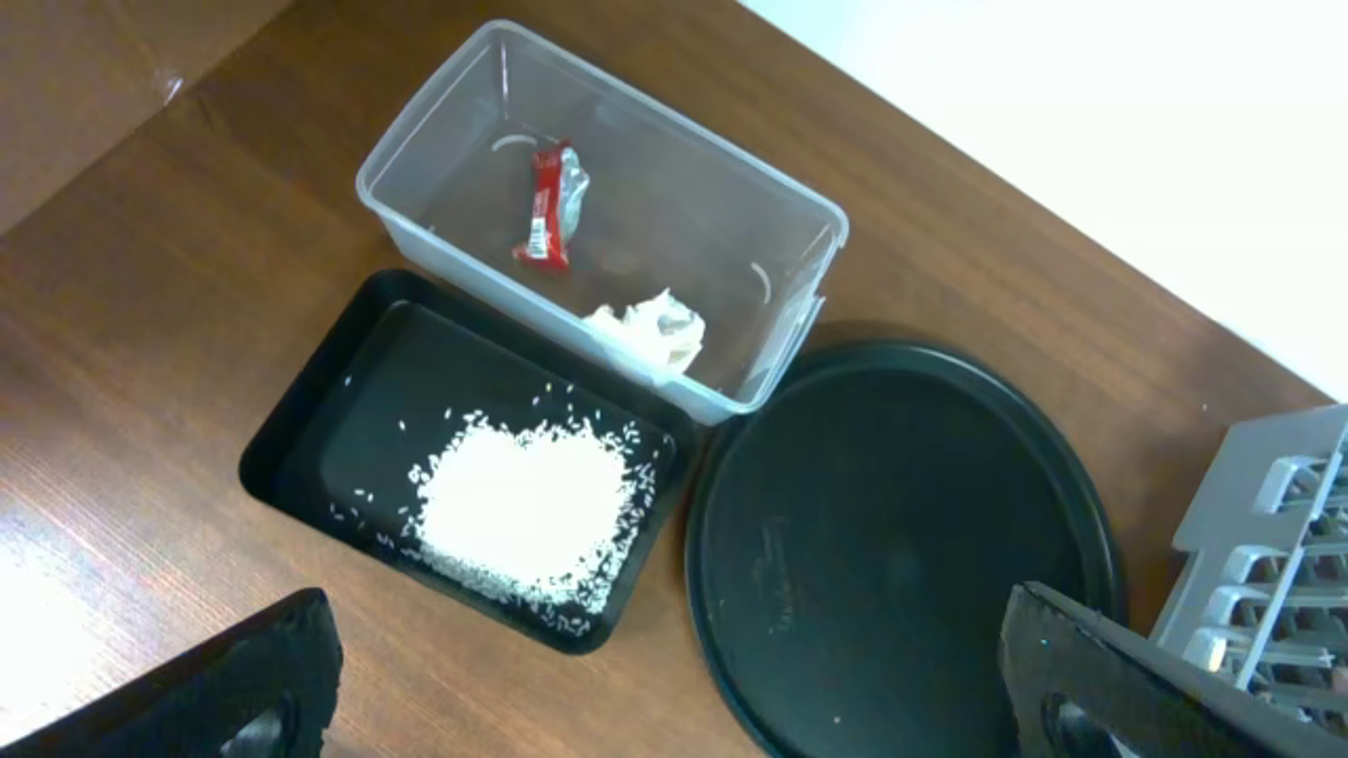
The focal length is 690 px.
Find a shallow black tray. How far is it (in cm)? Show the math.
Pixel: (424, 356)
Endpoints: (306, 369), (651, 544)
Apparent span = sqrt((651 - 306)^2 + (544 - 369)^2) = 387 px
True span: about 27.5 cm
Depth = focal length * true span / apparent span = 690 * 27.5 / 387 = 49.0 cm
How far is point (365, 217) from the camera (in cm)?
54.8
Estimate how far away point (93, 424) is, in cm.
46.5
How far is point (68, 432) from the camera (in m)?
0.461
